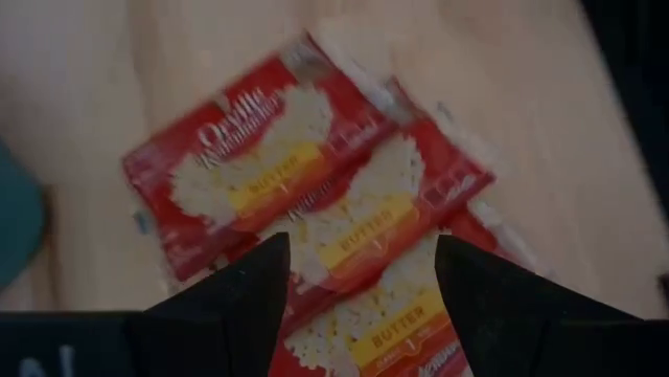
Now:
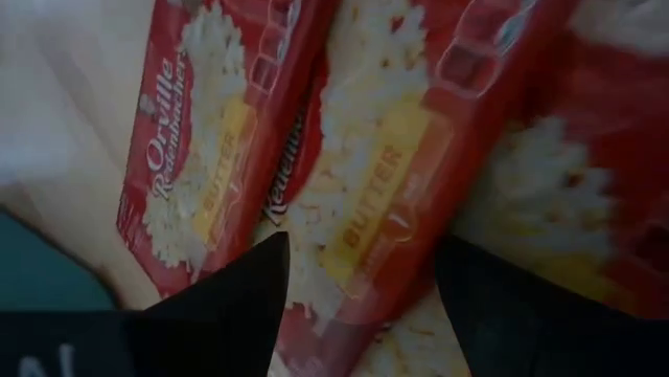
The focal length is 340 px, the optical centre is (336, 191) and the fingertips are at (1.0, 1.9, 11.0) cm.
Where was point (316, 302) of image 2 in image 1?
[307, 272]
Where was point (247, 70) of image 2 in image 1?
[328, 137]
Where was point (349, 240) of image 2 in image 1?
[344, 246]
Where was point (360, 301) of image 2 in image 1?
[339, 279]
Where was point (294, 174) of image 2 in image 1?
[318, 201]
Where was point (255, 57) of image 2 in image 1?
[337, 134]
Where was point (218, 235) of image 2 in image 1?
[257, 209]
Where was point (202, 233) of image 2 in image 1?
[237, 203]
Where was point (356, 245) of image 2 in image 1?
[347, 249]
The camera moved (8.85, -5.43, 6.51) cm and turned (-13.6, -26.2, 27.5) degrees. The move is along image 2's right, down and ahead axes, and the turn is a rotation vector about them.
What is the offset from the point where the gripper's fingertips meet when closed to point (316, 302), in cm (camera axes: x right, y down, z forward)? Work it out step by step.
Match in image 1: (307, 272)
Lens distortion: small
With the camera's turn undone = (307, 272) rotated by (13.6, 26.2, -27.5) degrees = (486, 160)
Shift in x = 486 − 316 = 170 px
Pixels from centre = 486 − 336 = 150 px
Depth = (focal length × move right − pixels from centre × move ahead) ÷ shift = (340 × 8.85 − 150 × 6.51) ÷ 170 = (3009 − 976.5) ÷ 170 = 2032.5 ÷ 170 = 12.0 cm
Right of the camera = (x − centre x) × depth ÷ focal length = (316 − 336) × 12.0 ÷ 340 = -0.7 cm
Down from the camera = (y − centre y) × depth ÷ focal length = (302 − 191) × 12.0 ÷ 340 = 3.9 cm
From the fingertips = (right, down, depth) − fingertips = (-0.7, 3.9, 12.0) − (1.0, 1.9, 11.0) = (-1.7, 2.0, 1.0) cm
Would closing now pinch that exact spot? no
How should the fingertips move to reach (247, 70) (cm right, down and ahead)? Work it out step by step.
Match in image 1: (328, 137)
Lens distortion: small
With the camera's turn undone = (328, 137) rotated by (13.6, 26.2, -27.5) degrees = (442, 14)
Shift in x = 442 − 247 = 195 px
Pixels from centre = 442 − 336 = 106 px
Depth = (focal length × move right − pixels from centre × move ahead) ÷ shift = (340 × 8.85 − 106 × 6.51) ÷ 195 = (3009 − 690.06) ÷ 195 = 2318.94 ÷ 195 = 11.9 cm
Right of the camera = (x − centre x) × depth ÷ focal length = (247 − 336) × 11.9 ÷ 340 = -3.1 cm
Down from the camera = (y − centre y) × depth ÷ focal length = (70 − 191) × 11.9 ÷ 340 = -4.2 cm
From the fingertips = (right, down, depth) − fingertips = (-3.1, -4.2, 11.9) − (1.0, 1.9, 11.0) = (-4.1, -6.1, 0.9) cm
Would closing now pinch that exact spot? no
